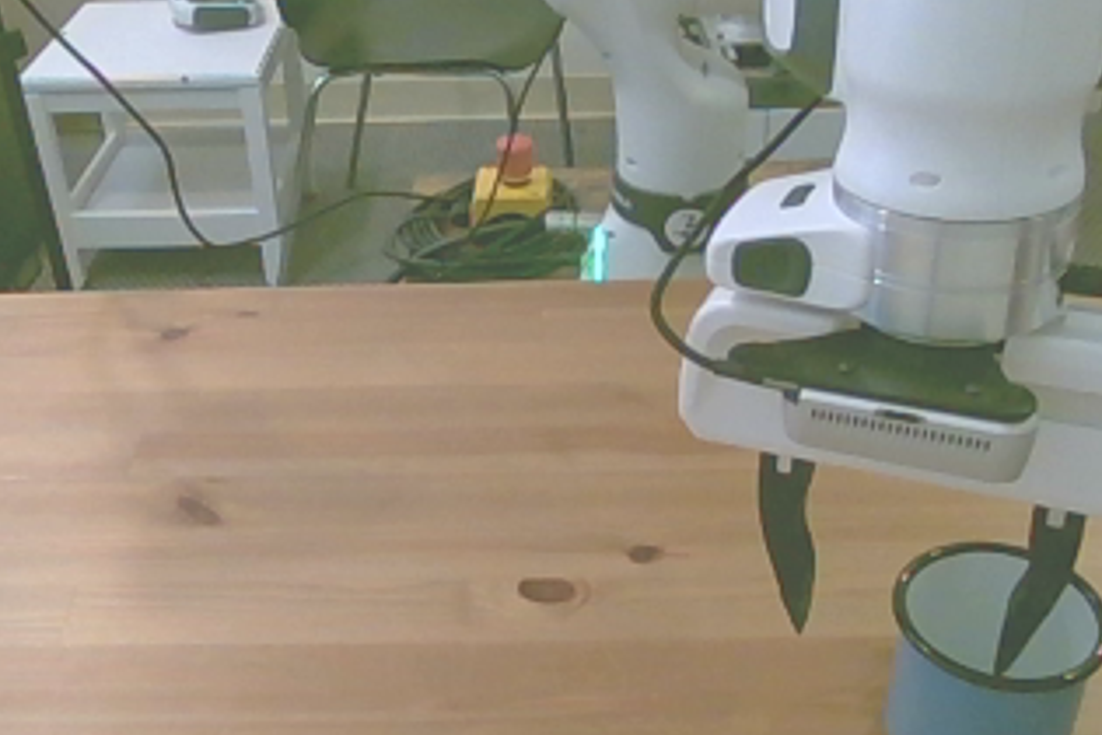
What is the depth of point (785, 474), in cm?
57.9
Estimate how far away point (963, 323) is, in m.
0.480
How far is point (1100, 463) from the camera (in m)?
0.506
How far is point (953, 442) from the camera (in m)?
0.529
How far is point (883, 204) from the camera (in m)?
0.474
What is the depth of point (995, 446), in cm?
52.2
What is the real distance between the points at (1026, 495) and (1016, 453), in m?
0.019
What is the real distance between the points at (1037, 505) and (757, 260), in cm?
14.8
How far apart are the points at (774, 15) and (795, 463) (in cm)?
18.2
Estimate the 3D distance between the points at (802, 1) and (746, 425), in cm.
17.1
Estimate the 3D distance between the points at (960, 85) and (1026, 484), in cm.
16.7
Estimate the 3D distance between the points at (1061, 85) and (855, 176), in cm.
7.3
